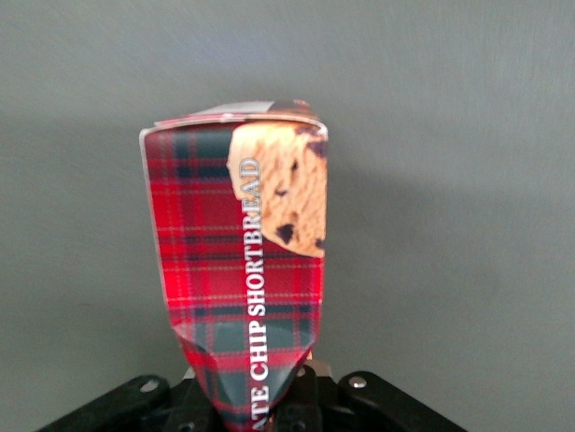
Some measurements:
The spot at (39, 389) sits 21 cm from the camera.
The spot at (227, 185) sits 8 cm from the camera.
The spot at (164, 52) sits 16 cm from the camera.
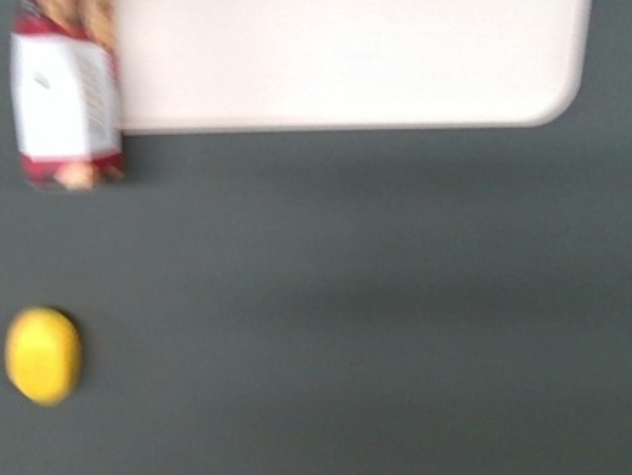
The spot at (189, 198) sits 54 cm from the camera.
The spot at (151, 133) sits 53 cm from the camera.
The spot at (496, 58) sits 52 cm from the camera.
